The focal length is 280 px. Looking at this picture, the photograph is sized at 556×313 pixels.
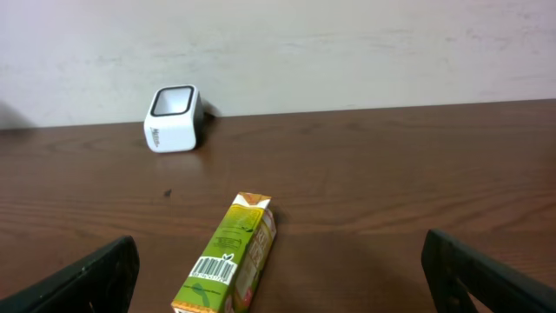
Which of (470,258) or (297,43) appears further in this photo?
(297,43)

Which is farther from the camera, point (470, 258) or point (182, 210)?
point (182, 210)

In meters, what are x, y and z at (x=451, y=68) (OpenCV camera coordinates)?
(0.343, -0.170, 0.544)

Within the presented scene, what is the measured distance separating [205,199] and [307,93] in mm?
322

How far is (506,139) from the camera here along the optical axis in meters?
0.450

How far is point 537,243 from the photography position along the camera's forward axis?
0.915 feet

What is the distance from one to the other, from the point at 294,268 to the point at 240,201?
86mm

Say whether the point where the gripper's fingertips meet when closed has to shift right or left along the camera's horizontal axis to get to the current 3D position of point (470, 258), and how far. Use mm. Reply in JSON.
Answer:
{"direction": "right", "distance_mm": 51}

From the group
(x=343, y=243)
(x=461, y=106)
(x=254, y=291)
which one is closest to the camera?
(x=254, y=291)

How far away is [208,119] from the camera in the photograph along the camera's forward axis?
24.58 inches

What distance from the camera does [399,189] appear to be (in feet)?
1.204

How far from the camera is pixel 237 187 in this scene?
403 millimetres

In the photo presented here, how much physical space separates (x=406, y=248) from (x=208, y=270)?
19.9cm

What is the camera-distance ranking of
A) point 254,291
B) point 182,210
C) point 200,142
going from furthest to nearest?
point 200,142, point 182,210, point 254,291

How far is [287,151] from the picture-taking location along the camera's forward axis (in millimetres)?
476

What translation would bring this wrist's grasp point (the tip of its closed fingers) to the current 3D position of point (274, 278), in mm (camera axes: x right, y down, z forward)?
(-1, 84, 177)

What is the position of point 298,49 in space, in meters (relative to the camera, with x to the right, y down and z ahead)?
(0.045, -0.206, 0.545)

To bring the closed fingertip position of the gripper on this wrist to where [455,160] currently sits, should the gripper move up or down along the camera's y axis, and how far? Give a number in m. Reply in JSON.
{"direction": "up", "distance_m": 0.027}

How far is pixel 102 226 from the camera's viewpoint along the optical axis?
0.355m

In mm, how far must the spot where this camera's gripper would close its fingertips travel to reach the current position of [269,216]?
197

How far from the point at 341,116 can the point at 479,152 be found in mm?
245

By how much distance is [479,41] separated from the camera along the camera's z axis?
517 millimetres

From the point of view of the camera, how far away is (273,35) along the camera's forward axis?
1.757 ft

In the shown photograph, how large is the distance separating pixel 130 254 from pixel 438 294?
0.096 m

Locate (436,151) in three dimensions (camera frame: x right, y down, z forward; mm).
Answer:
(251, -6, 437)

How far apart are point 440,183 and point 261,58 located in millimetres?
385

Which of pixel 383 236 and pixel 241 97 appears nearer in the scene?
pixel 383 236
